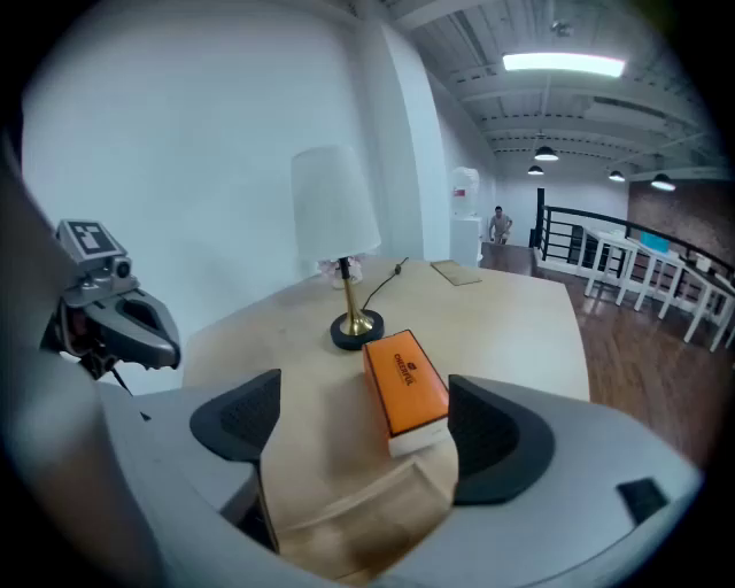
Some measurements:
* **orange tissue box position in the image:** [405, 379]
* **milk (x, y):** No milk in this image
* **farther from viewpoint the spot at pixel [379, 341] vs the spot at pixel [422, 241]:** spot at pixel [422, 241]
* **range to the spot at pixel [207, 310] (cm):** 52
